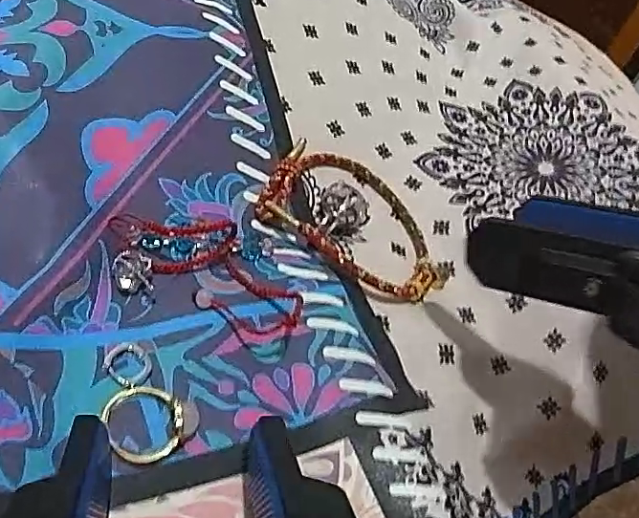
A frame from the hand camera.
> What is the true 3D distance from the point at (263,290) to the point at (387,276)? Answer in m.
I get 0.046 meters.
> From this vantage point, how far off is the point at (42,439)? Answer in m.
It's about 0.111 meters away.
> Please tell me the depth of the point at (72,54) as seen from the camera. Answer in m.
The depth is 0.164 meters.
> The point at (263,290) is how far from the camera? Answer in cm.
16.1 centimeters or so.
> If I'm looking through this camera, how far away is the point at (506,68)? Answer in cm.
26.9 centimeters.
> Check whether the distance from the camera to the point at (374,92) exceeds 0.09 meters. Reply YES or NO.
YES.
